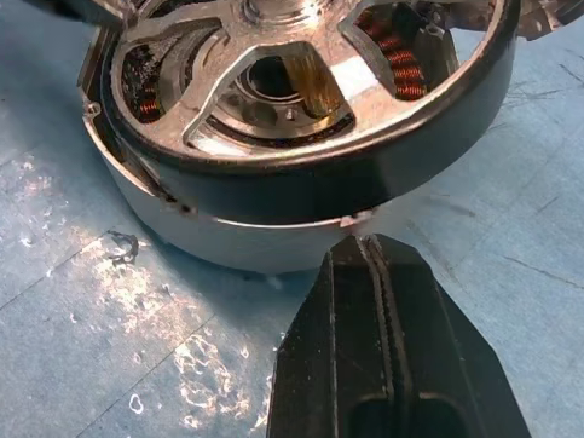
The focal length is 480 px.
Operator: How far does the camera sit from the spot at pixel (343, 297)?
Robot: Estimated at 0.072 m.
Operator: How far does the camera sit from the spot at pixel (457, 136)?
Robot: Estimated at 0.076 m.
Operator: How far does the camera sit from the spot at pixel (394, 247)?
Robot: Estimated at 0.085 m.
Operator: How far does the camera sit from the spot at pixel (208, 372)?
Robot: Estimated at 0.116 m.
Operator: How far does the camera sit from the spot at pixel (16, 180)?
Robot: Estimated at 0.135 m.
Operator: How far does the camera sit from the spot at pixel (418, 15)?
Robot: Estimated at 0.093 m.
